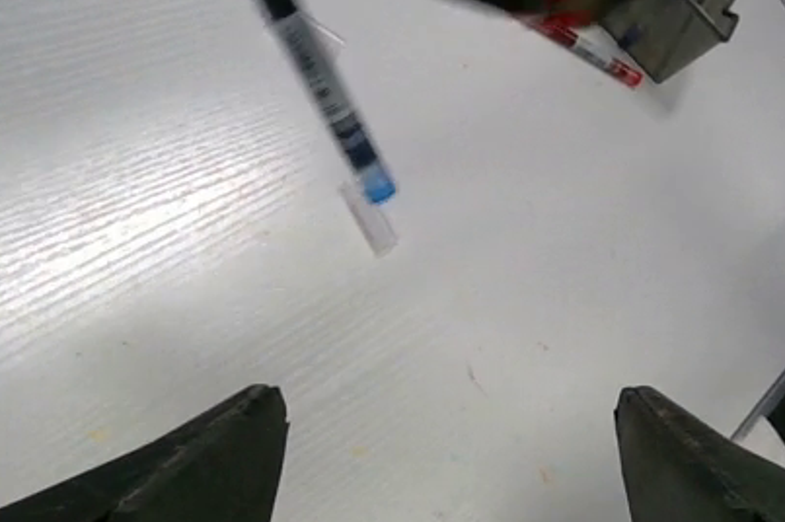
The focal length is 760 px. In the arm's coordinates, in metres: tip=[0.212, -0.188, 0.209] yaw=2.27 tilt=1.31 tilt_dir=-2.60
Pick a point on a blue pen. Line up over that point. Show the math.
Blue pen: at (310, 61)
Where the gripper would land: (216, 514)
Gap right in the picture ~ -0.025 m (as if seen from straight overhead; perspective puts the point's pixel right of the landing spot)
Gap up in the picture ~ 0.094 m
Picture right, in the arm's axes = (cos(yaw), sin(yaw)) = (cos(2.27), sin(2.27)) = (-0.644, 0.765)
Picture up, in the arm's axes = (-sin(yaw), cos(yaw)) = (-0.765, -0.644)
Move = gap right * picture right + gap up * picture up = -0.025 * (-0.644, 0.765) + 0.094 * (-0.765, -0.644) = (-0.056, -0.080) m
Goal = tip + move = (0.212, -0.188) + (-0.056, -0.080) = (0.156, -0.268) m
Length of the move = sqrt((-0.056)**2 + (-0.080)**2) = 0.098 m
Lined up already (within 0.02 m)? 0.098 >= 0.02, so no
